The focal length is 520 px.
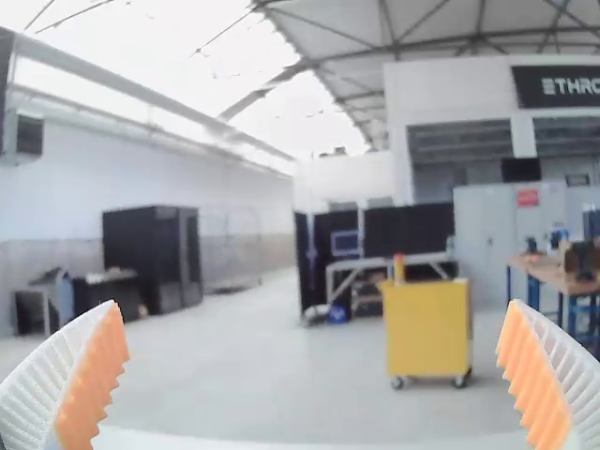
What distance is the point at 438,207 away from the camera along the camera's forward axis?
289.31 inches

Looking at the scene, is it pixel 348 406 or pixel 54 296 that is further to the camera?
pixel 54 296

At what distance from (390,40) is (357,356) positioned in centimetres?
577.2

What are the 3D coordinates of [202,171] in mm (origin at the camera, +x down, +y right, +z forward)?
(-1290, -2082, 10034)

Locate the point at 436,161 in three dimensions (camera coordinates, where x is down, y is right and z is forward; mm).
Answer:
(-1193, 2068, 8012)

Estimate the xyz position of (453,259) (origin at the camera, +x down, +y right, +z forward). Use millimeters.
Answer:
(322, 2034, 6975)

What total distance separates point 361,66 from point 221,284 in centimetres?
479.1

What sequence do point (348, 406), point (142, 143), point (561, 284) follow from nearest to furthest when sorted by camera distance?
1. point (561, 284)
2. point (348, 406)
3. point (142, 143)

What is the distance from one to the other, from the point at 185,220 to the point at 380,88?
15.980ft

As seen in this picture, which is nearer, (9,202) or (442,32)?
(9,202)

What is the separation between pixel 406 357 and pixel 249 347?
87.53 inches

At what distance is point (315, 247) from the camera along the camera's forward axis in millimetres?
7593

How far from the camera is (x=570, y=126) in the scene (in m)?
7.329

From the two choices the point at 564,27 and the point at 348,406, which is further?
the point at 564,27

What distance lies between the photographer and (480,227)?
7.163 meters

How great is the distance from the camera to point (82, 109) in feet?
22.332

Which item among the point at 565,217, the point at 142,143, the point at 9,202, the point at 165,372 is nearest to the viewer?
the point at 165,372

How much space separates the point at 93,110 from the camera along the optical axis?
22.910 ft

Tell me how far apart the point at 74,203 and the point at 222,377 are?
3892 millimetres

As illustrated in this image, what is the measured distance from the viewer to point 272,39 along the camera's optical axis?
793.2 cm

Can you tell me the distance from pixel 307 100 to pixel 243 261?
359.7 centimetres

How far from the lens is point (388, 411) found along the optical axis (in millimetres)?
3263

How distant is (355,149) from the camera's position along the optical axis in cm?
1043.3
